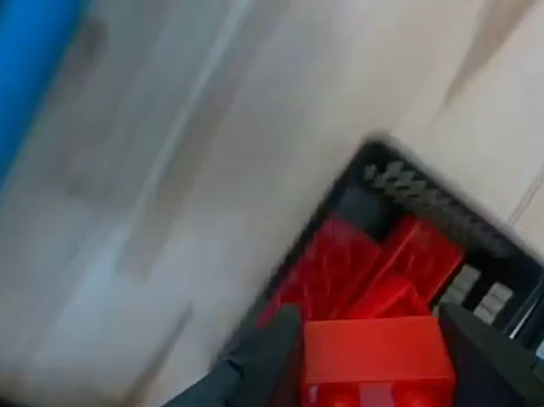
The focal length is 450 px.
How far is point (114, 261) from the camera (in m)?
0.208
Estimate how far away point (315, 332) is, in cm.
9.7
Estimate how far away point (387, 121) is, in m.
0.219
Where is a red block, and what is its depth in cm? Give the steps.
Location: (377, 384)
Edges: (301, 403), (452, 397)
Apparent size = sqrt((452 - 301)^2 + (403 - 397)^2) = 151 px
Real size ≈ 3.0 cm
Depth = focal length * real size / apparent size = 450 * 3.0 / 151 = 8.9 cm
